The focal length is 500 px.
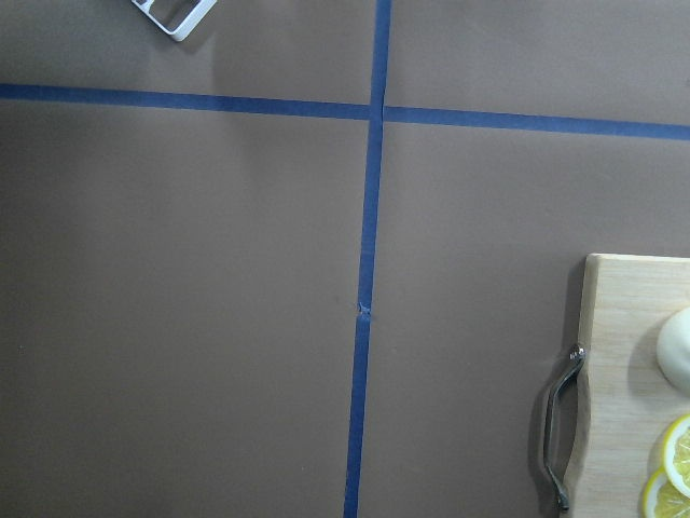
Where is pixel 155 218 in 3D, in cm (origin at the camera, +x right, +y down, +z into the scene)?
(-12.8, -2.9, 33.8)

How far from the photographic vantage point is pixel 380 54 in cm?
33.1

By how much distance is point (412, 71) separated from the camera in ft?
1.088

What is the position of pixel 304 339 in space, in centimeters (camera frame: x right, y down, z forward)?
(-2.8, 5.3, 34.3)

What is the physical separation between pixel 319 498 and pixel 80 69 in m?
0.333

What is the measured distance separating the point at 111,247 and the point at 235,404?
0.446 ft

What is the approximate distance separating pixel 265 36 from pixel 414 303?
20.3cm

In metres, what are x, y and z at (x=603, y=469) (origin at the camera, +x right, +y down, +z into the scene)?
(0.171, 0.138, 0.331)

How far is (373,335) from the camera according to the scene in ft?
1.124

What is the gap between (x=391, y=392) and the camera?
34.5 centimetres

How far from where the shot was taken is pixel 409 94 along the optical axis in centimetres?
33.2

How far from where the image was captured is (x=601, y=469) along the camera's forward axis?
1.086 feet

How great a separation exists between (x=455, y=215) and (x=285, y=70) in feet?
0.487

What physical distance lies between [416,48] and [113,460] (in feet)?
1.143

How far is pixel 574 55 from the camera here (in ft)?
1.083

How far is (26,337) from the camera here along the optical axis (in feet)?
1.128

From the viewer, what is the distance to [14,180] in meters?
0.337

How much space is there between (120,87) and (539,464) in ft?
1.255
